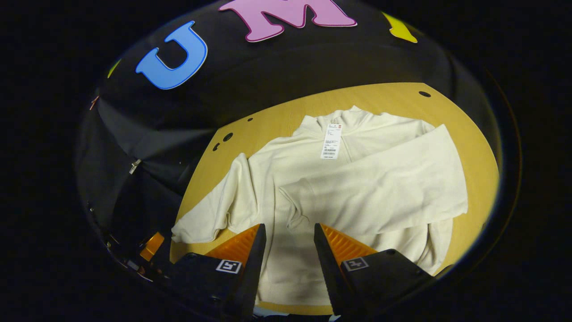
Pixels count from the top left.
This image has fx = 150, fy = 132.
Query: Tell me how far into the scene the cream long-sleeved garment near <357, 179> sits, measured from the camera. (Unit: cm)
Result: Approximately 24.3 centimetres.
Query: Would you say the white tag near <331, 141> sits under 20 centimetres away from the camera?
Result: no
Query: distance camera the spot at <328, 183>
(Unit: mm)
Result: 266 millimetres or so.
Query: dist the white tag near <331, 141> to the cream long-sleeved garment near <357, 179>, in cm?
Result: Approximately 12.9 centimetres.
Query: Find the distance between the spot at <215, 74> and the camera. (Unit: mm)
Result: 356 millimetres.
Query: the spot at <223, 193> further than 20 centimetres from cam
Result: yes
